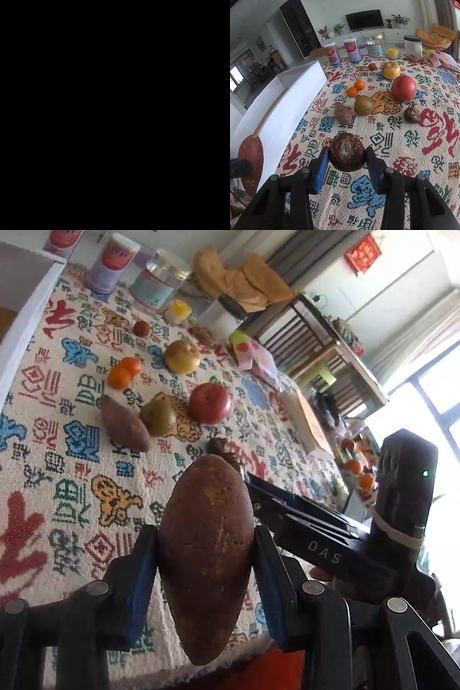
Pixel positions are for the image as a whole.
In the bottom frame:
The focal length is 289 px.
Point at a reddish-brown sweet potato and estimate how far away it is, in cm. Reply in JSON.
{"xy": [207, 560], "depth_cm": 10.6}
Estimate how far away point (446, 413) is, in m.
2.48
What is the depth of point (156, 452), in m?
0.38
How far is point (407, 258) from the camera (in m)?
1.93
